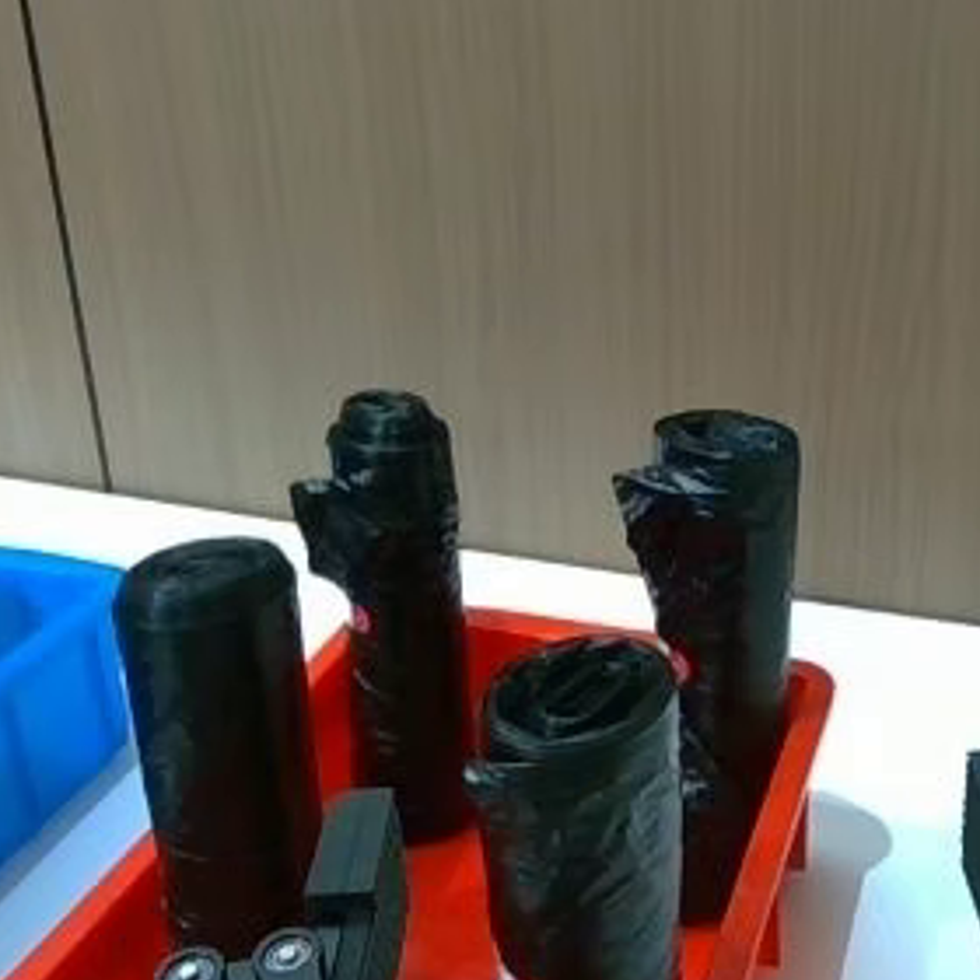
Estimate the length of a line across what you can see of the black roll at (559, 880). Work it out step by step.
Physical size ≈ 4.2 cm
Edges: (488, 884), (677, 876)
Size in pixels = sqrt((677 - 488)^2 + (884 - 876)^2) = 189 px
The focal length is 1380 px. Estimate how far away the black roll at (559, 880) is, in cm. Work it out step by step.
Depth = focal length * physical size / size in pixels = 1380 * 4.2 / 189 = 30.7 cm
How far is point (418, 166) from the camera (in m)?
0.638
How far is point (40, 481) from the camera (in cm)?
78.4
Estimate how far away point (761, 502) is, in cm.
40.9
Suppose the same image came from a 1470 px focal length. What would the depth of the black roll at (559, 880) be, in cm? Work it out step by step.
Depth = focal length * physical size / size in pixels = 1470 * 4.2 / 189 = 32.7 cm
